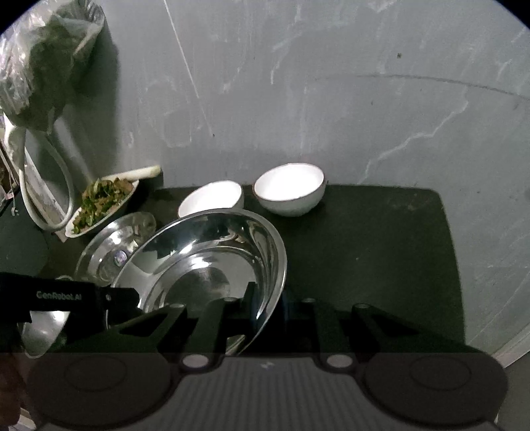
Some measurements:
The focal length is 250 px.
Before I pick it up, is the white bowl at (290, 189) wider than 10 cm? No.
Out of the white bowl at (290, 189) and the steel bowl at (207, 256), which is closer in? The steel bowl.
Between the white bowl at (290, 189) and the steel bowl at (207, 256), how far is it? Around 12 cm.
